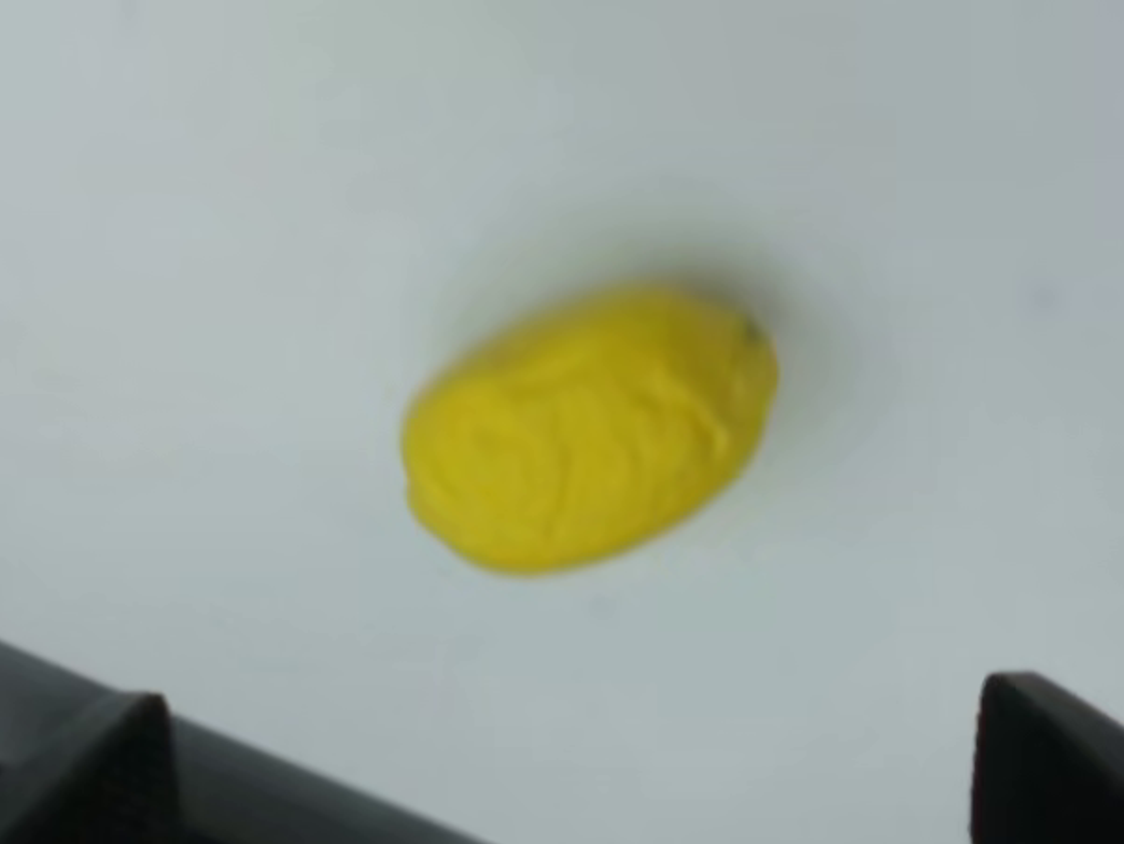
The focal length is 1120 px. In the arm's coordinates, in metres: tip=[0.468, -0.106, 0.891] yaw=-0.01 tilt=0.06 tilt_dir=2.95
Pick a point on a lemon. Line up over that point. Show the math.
Lemon: pixel (589, 430)
Spot straight below the gripper: (589, 419)
Error right in the image ≈ 0.000 m
Error up in the image ≈ -0.003 m
Image right, in the arm's axes = (cos(yaw), sin(yaw)) = (cos(-0.01), sin(-0.01)) = (1.000, -0.010)
Image up, in the arm's axes = (-sin(yaw), cos(yaw)) = (0.010, 1.000)
Move = error right · image right + error up · image up = 0.000 · (1.000, -0.010) + (-0.003) · (0.010, 1.000) = (0.000, -0.003) m
New position = tip + move = (0.468, -0.106) + (0.000, -0.003) = (0.468, -0.109) m
Length of the move = √(0.000² + (-0.003)²) = 0.003 m
Lined up before the move (within 0.02 m)? 0.003 < 0.02, so yes
